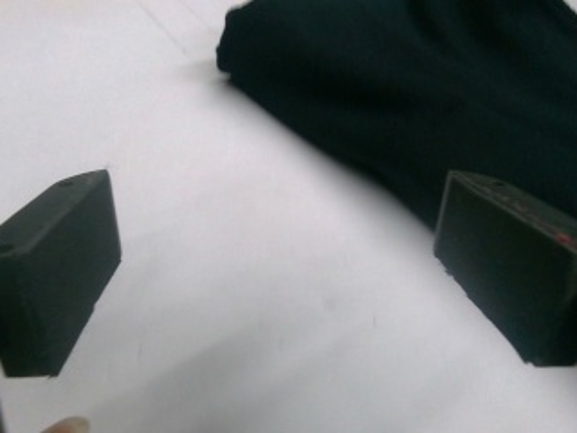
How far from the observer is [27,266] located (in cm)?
6.3

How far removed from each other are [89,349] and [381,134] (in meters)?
0.15

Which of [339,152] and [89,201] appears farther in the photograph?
[339,152]

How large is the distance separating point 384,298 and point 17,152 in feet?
0.53

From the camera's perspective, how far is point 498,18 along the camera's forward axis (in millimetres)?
265

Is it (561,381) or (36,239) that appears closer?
(36,239)

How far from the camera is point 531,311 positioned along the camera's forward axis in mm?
76

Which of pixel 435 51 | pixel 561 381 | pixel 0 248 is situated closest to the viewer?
pixel 0 248

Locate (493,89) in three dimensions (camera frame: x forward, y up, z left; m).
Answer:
(0.218, 0.068, -0.110)

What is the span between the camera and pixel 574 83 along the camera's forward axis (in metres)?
0.24

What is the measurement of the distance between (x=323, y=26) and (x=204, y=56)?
0.07 m

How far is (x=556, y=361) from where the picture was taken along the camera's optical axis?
2.88 inches

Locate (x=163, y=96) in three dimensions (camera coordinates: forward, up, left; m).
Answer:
(0.194, 0.061, 0.064)

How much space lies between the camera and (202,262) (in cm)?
13.6

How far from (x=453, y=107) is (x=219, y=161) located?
0.358ft

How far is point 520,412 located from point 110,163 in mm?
174

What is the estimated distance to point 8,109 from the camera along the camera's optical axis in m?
0.17

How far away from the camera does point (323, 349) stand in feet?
0.41

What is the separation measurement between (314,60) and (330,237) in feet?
0.30

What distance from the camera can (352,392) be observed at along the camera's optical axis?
0.390ft

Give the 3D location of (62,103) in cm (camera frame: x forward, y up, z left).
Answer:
(18.0, 5.5, 11.0)

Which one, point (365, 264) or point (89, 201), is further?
point (365, 264)

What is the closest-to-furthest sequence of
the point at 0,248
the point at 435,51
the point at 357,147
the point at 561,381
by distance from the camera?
the point at 0,248 < the point at 561,381 < the point at 357,147 < the point at 435,51
